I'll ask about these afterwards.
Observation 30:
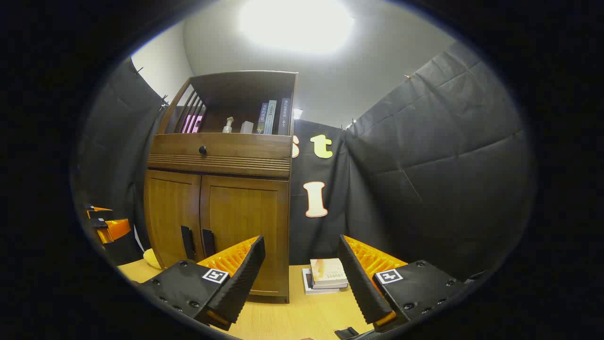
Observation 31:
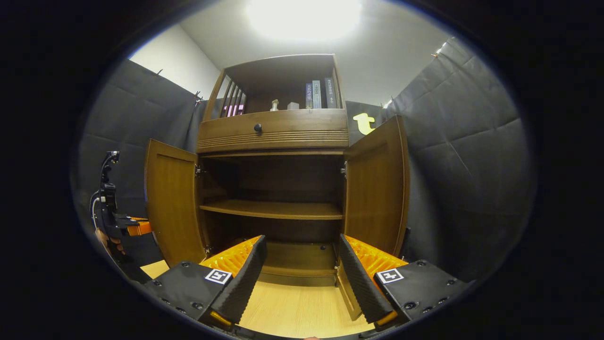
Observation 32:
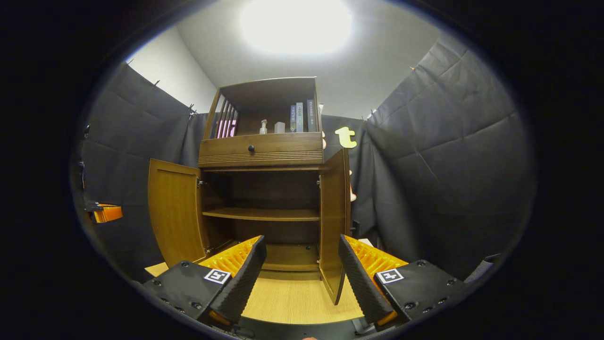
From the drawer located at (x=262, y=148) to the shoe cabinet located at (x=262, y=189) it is 0.387 meters.
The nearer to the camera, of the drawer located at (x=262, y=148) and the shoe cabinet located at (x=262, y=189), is the drawer.
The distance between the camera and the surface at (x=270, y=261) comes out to 0.601 meters.
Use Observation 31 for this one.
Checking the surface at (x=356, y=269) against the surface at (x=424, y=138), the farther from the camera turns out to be the surface at (x=424, y=138).
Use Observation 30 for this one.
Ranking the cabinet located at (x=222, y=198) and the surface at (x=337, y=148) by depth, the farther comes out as the surface at (x=337, y=148).
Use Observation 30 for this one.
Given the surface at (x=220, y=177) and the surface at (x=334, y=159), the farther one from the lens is the surface at (x=334, y=159).
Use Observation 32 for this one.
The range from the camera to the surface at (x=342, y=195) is 0.312 meters.
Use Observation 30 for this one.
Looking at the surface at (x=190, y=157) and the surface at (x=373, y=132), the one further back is the surface at (x=373, y=132).
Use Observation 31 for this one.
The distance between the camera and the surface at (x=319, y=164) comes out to 0.774 meters.
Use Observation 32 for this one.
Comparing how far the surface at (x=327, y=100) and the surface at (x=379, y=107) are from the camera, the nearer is the surface at (x=379, y=107).
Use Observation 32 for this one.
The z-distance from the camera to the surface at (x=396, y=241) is 0.801 meters.
